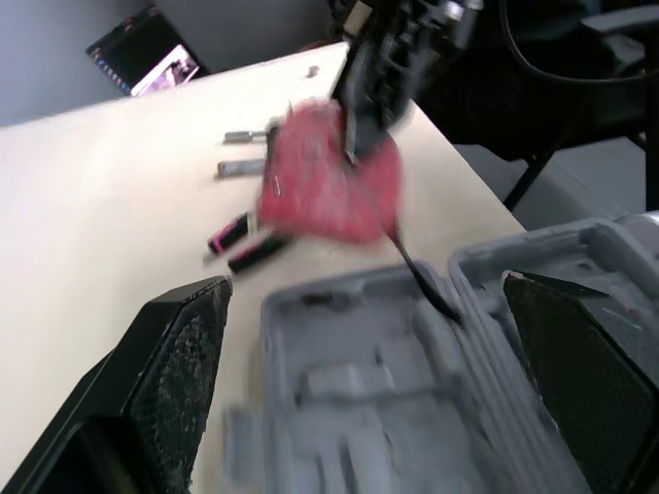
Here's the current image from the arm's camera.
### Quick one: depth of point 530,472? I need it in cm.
17.5

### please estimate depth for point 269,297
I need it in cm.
26.7

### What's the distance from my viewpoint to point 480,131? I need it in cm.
83.7

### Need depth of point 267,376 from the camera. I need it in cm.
22.8

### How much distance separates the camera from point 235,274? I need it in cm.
30.8

